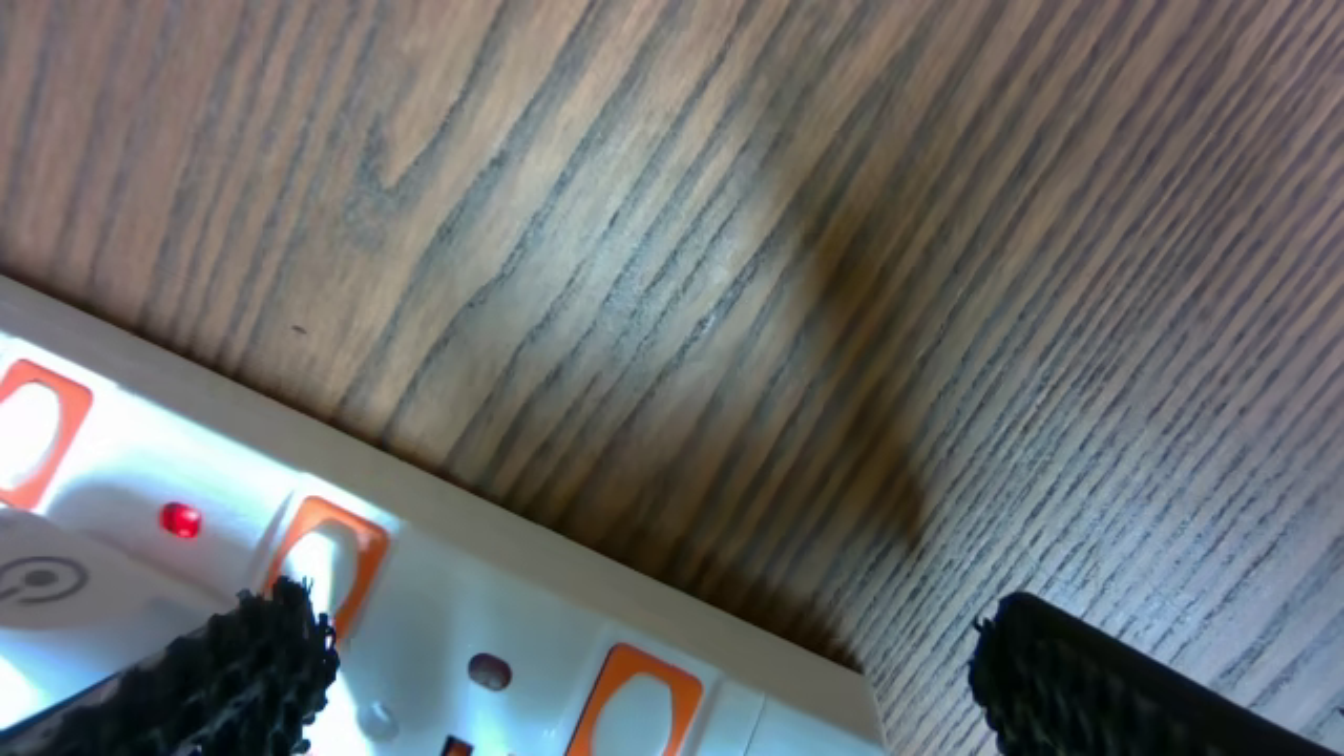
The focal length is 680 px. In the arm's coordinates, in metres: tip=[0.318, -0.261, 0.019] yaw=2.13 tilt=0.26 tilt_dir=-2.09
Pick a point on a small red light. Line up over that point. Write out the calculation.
Small red light: at (181, 521)
Spot straight below the gripper: (684, 539)
Offset right in the image ≈ -0.077 m
Offset up in the image ≈ 0.009 m
Image right, in the arm's axes = (cos(yaw), sin(yaw)) = (cos(2.13), sin(2.13)) = (-0.531, 0.848)
Image up, in the arm's axes = (-sin(yaw), cos(yaw)) = (-0.848, -0.531)
Move = offset right * image right + offset up * image up = -0.077 * (-0.531, 0.848) + 0.009 * (-0.848, -0.531) = (0.033, -0.070) m
Goal = tip + move = (0.318, -0.261) + (0.033, -0.070) = (0.351, -0.331) m
Distance to move = sqrt(0.033^2 + (-0.070)^2) = 0.077 m
Already lined up (within 0.02 m)? 0.077 >= 0.02, so no
